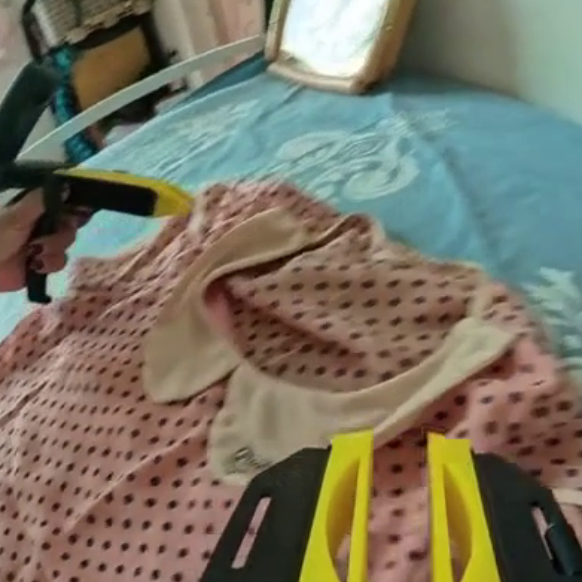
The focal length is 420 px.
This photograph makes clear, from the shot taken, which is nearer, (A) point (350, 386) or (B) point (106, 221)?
(A) point (350, 386)

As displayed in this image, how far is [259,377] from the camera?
35.5 cm

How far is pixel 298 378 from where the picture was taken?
351 mm

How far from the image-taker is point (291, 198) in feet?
1.763

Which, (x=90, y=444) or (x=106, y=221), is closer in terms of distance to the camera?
(x=90, y=444)

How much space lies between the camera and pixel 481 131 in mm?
624

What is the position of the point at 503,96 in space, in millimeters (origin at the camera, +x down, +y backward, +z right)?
(-403, -733, 364)

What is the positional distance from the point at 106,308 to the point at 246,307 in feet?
0.680

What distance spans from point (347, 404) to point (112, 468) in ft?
0.715

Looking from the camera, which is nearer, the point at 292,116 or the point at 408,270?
the point at 408,270

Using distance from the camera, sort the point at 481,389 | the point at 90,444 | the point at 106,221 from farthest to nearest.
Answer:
the point at 106,221 → the point at 90,444 → the point at 481,389

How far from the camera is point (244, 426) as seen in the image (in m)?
0.327

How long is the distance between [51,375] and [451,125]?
66.1 cm

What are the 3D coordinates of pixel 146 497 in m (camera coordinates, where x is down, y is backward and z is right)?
(0.154, -0.309, -0.125)

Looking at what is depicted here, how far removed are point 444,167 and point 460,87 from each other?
36.9cm

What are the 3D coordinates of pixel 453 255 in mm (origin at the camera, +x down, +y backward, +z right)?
(-43, -420, 161)

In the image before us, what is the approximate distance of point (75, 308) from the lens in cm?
52.6

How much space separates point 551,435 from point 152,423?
329 millimetres

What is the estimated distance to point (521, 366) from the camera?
0.272 metres

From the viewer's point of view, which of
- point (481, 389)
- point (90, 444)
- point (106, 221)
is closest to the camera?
point (481, 389)

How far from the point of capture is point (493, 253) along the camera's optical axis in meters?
0.408

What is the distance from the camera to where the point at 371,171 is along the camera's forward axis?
593 mm

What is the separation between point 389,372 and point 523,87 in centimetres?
68.3
